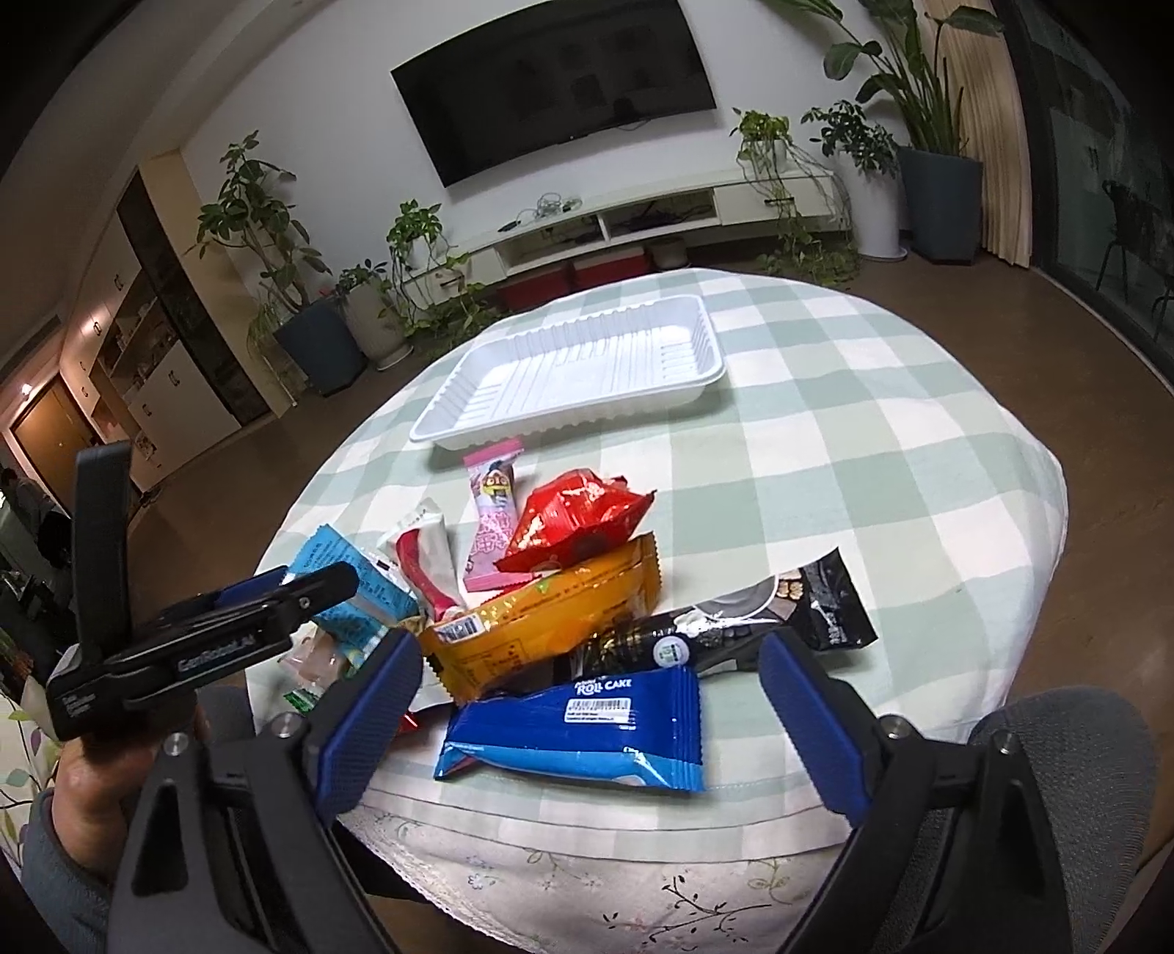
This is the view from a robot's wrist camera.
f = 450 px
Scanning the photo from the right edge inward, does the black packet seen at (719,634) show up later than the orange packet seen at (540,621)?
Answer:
no
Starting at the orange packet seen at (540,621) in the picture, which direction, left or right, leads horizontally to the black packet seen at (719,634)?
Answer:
right
